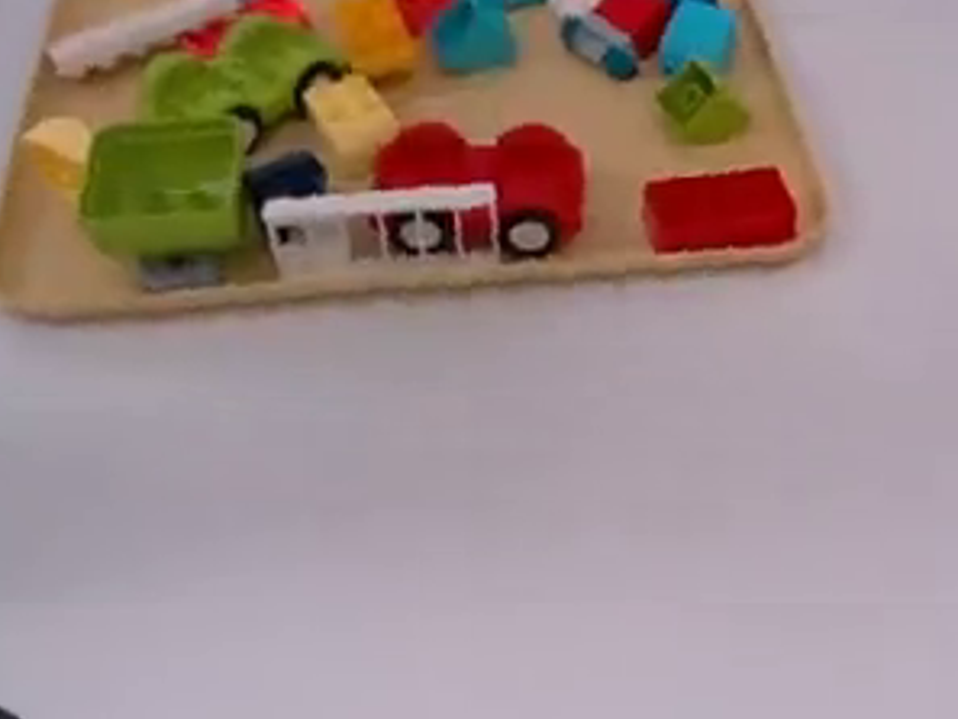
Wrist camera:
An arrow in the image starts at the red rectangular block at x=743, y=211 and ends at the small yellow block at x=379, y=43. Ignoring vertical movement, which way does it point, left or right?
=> left
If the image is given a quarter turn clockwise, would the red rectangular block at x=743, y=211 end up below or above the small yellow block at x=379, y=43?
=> below
